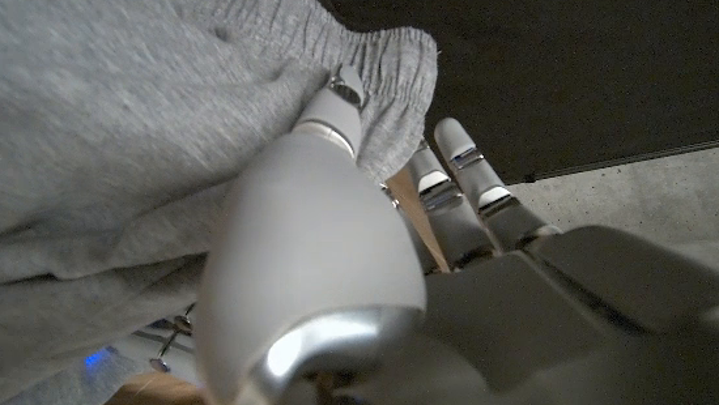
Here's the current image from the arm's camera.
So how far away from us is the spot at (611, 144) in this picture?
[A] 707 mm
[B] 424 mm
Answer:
[A] 707 mm
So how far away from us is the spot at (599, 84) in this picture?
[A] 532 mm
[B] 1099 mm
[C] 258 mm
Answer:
[A] 532 mm
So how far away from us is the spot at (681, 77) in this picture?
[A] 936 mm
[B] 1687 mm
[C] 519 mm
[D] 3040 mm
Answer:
[C] 519 mm
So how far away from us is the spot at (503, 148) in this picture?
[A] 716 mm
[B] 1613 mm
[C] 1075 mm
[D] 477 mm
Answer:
[A] 716 mm
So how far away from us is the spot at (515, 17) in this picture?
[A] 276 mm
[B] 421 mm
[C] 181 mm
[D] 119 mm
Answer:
[B] 421 mm
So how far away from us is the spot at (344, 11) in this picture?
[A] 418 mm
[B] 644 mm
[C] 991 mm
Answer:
[A] 418 mm
